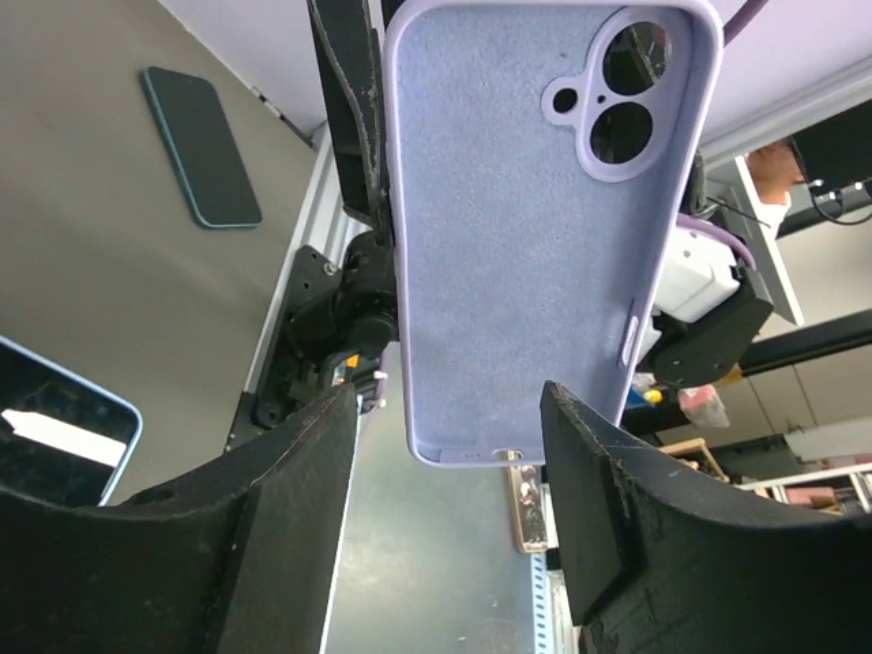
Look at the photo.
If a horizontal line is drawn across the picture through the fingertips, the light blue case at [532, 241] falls above it.
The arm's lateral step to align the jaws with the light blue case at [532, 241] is 2.4 cm to the right.
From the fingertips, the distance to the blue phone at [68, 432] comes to 27.6 cm.
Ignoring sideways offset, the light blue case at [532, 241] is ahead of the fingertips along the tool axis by 3.3 cm.
